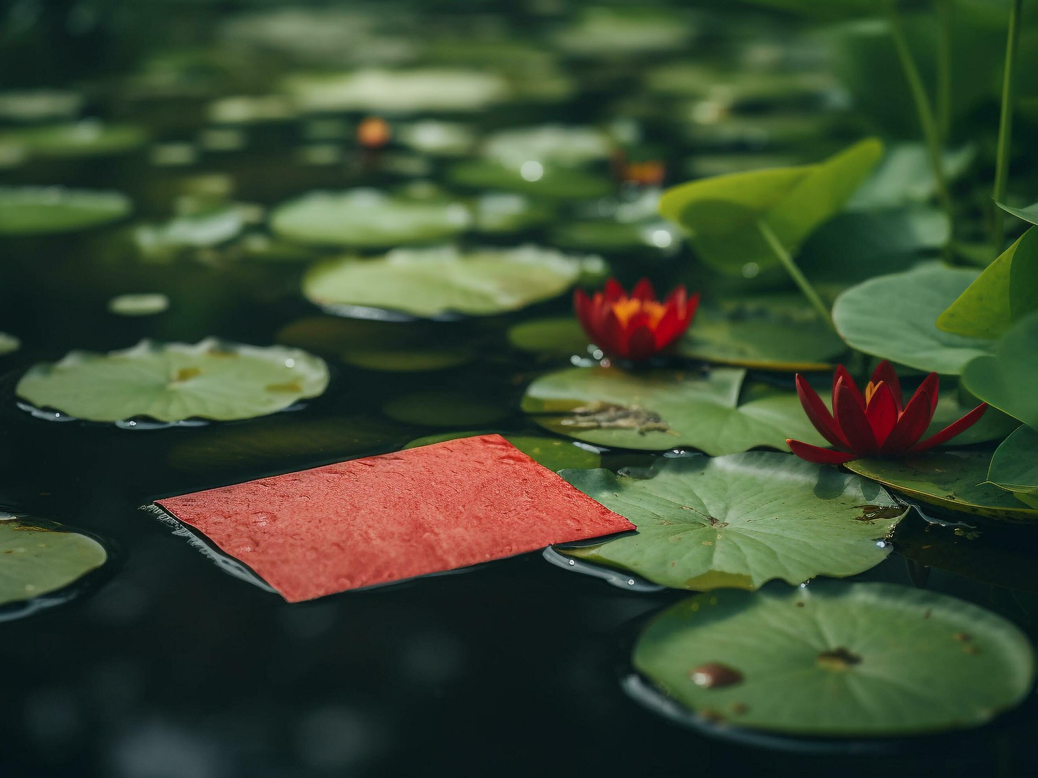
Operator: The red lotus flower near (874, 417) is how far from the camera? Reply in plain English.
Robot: It's 28.4 inches away.
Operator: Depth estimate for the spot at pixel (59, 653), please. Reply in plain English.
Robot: Approximately 24.0 inches.
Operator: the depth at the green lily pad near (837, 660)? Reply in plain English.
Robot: It's roughly 23.2 inches from the lens.
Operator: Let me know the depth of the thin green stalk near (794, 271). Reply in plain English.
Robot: It's roughly 34.0 inches from the lens.
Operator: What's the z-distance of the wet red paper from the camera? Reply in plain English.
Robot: I'd estimate 27.0 inches.
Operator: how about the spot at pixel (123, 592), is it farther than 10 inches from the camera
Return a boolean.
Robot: true
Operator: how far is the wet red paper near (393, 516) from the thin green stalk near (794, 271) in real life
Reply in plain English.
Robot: Roughly 11.7 inches in a straight line.
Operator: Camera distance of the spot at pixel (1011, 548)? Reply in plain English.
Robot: Around 26.4 inches.
